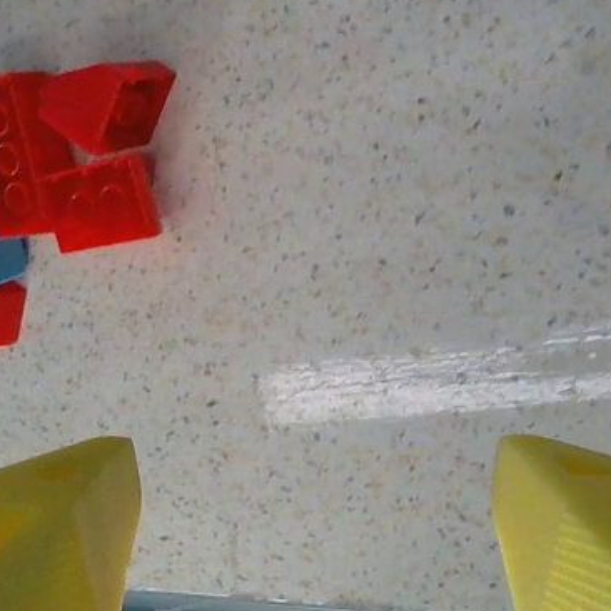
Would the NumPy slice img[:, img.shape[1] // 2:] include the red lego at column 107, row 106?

no

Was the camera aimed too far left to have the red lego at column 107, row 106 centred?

no

